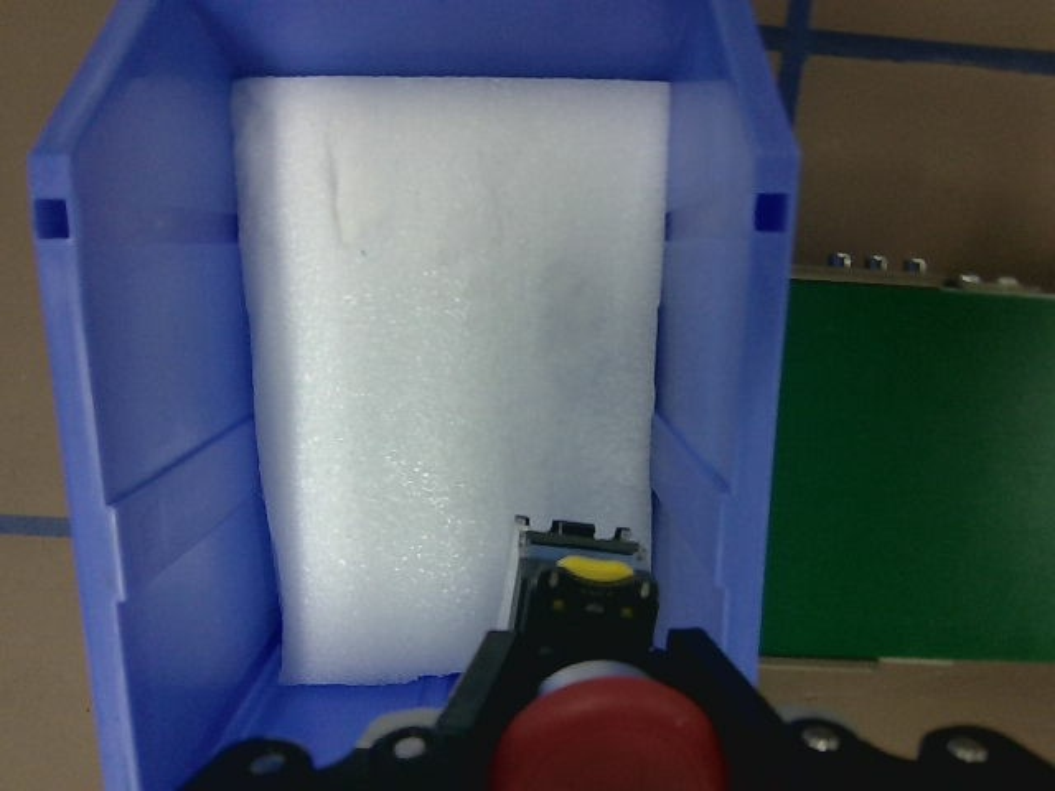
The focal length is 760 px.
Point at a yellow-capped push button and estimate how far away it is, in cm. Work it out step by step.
Location: (590, 569)
Edges: (559, 565), (632, 575)
Apparent size = sqrt((632 - 559)^2 + (575 - 565)^2) = 74 px
True size ≈ 1.5 cm
Distance from the camera = focal length * true size / apparent size = 760 * 1.5 / 74 = 15.4 cm
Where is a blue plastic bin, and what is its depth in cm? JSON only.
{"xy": [129, 165], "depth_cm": 22.7}
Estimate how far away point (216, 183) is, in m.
0.29
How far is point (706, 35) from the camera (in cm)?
24.5
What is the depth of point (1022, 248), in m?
0.34
